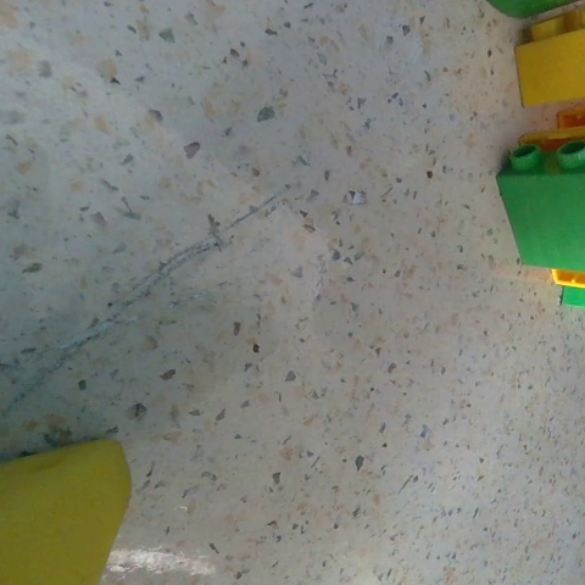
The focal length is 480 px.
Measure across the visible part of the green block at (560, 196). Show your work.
Physical size ≈ 4.1 cm
Opposite edges: (553, 152), (573, 271)
Apparent size = √((573 - 553)² + (271 - 152)²) = 121 px
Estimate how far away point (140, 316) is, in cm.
9.3
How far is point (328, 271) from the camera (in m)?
0.120
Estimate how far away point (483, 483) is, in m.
0.181
